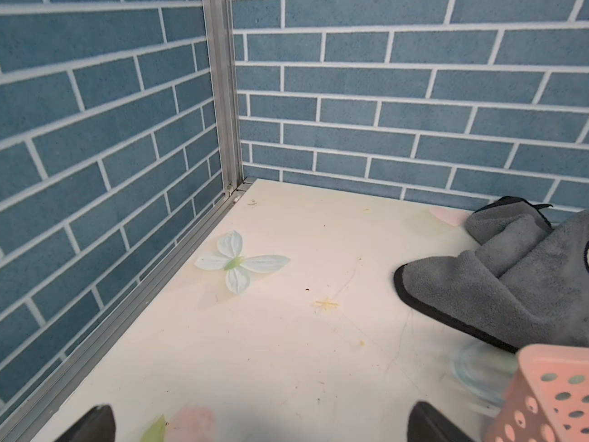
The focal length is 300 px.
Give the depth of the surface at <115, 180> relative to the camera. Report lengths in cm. Maybe 34.9 centimeters.
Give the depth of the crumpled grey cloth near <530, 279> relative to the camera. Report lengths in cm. Maybe 33.2 centimeters.
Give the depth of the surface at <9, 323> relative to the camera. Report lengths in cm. Maybe 25.0 centimeters.
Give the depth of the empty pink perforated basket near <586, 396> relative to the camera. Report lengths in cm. Maybe 21.1 centimeters.
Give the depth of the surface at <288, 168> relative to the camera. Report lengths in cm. Maybe 58.5 centimeters.
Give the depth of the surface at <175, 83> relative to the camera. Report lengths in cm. Maybe 42.3 centimeters.
